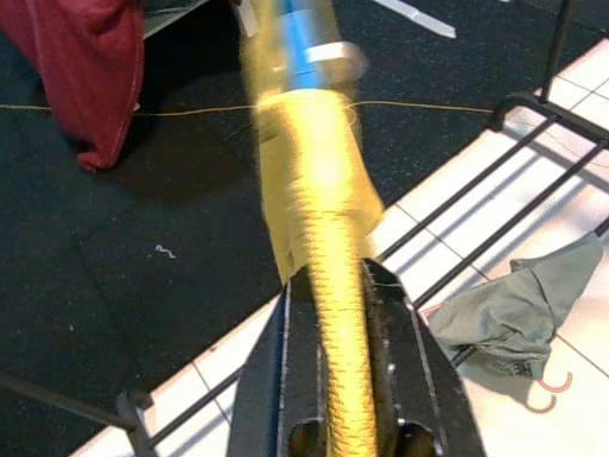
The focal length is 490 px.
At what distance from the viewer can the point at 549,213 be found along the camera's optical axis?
1.006 m

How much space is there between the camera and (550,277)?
0.794 meters

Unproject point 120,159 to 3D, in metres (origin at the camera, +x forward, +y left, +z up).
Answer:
(1.355, 0.518, 0.195)

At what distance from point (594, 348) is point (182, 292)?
0.810m

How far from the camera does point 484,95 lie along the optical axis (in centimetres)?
120.0

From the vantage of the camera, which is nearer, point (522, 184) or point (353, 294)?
point (353, 294)

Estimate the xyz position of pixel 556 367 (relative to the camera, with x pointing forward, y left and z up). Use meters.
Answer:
(0.840, -0.435, -0.240)

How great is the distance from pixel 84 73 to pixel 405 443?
4.274ft

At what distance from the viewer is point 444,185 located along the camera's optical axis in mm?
1089

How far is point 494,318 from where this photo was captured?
29.91 inches

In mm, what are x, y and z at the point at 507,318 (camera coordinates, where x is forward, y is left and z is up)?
(763, -320, -142)

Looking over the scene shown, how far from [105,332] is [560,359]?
90.4 cm

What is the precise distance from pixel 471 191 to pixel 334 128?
41.11 inches

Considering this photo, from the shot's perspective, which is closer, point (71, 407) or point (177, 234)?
point (71, 407)

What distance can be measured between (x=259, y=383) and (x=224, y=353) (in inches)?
37.20

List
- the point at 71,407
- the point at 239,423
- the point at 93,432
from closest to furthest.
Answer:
1. the point at 239,423
2. the point at 71,407
3. the point at 93,432

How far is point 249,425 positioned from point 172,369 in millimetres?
979

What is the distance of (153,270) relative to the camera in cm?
111.7

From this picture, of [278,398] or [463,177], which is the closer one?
[278,398]

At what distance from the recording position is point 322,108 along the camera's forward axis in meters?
0.103

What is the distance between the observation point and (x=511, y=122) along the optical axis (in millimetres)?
1152

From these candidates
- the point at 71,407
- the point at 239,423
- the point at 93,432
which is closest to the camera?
the point at 239,423

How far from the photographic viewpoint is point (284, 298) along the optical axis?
88 mm
